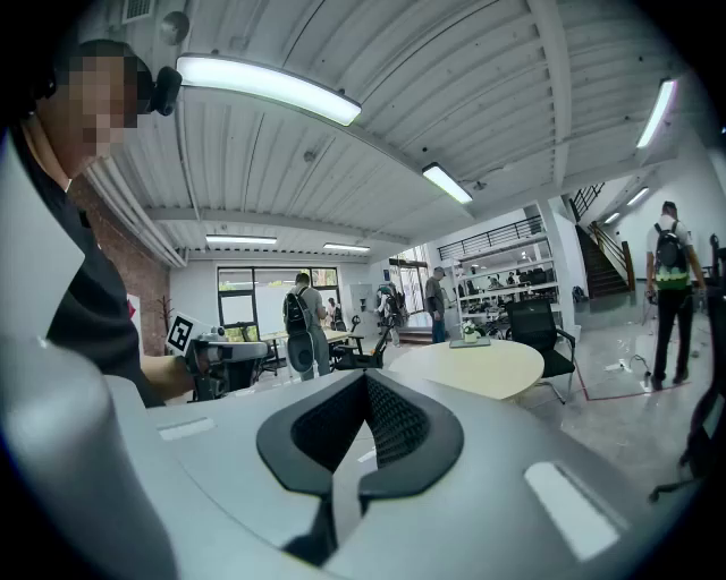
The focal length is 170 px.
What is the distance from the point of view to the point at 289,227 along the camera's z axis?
272.7 centimetres

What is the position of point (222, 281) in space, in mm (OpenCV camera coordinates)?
(-3603, -109, 3616)

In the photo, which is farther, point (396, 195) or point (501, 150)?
point (396, 195)

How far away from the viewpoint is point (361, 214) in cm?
312.6

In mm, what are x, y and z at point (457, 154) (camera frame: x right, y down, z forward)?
(1196, -1692, 1717)

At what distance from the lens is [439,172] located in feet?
5.28

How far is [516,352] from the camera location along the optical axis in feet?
2.83

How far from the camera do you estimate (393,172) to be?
2047 mm

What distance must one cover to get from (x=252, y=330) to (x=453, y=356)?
15.080 ft

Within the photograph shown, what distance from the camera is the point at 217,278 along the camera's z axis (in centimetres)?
346.1

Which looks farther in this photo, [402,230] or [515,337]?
[402,230]

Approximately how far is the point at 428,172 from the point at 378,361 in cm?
230.7

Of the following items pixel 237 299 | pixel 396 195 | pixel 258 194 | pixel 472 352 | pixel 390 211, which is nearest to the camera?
pixel 472 352

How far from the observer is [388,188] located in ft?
7.86

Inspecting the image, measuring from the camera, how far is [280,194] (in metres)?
2.12

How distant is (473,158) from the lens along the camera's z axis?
175.6 cm

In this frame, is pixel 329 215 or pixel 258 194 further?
pixel 329 215

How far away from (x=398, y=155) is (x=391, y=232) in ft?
8.69

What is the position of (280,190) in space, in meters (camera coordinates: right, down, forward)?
(-1.164, -1.320, 2.054)

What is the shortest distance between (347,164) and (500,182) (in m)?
2.67

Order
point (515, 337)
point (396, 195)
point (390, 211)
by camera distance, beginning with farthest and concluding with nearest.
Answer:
1. point (390, 211)
2. point (396, 195)
3. point (515, 337)

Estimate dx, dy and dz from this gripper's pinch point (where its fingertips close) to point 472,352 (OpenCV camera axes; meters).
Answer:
(0.794, 0.438, 0.976)

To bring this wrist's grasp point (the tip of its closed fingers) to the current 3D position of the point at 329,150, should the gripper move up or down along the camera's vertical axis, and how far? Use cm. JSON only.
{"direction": "up", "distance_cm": 152.8}

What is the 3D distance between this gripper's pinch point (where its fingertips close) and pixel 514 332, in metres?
1.98

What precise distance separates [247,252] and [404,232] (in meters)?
4.08

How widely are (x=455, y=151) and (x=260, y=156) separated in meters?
2.29

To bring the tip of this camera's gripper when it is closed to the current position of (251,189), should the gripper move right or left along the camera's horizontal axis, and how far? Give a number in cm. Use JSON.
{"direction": "left", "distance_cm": 150.7}
